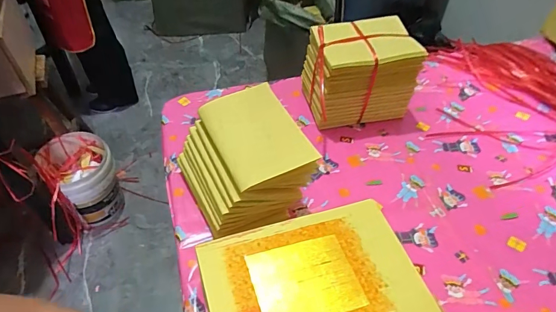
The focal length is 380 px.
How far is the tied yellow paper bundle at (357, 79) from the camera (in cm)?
66.1
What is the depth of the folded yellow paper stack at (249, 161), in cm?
53.4
